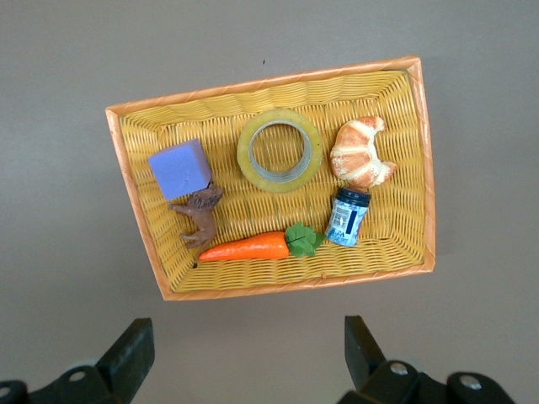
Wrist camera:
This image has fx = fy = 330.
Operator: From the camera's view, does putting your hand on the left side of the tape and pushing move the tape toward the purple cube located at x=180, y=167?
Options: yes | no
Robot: no
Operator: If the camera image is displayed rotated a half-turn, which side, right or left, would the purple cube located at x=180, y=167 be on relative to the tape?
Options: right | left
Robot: right
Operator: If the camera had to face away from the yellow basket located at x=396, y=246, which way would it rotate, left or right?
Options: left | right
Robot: left
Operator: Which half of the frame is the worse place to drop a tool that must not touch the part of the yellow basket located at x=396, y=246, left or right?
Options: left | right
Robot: right
